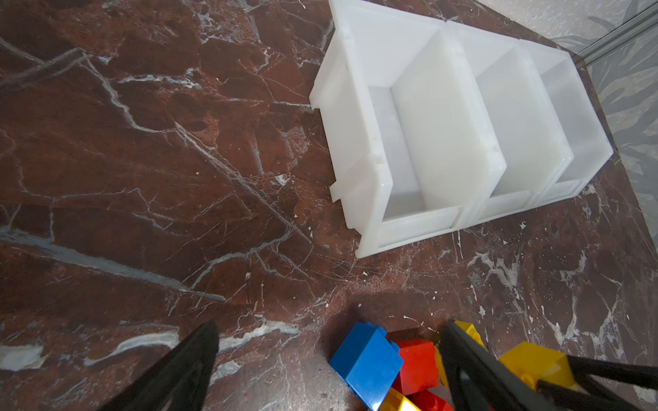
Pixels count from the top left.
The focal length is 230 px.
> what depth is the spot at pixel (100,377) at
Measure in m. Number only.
0.135
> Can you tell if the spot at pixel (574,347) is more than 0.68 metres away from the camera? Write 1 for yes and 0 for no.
0
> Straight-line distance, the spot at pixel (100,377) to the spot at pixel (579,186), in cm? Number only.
52.4
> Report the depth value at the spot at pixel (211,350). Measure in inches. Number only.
3.6
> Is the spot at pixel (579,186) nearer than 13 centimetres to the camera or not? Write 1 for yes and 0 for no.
0
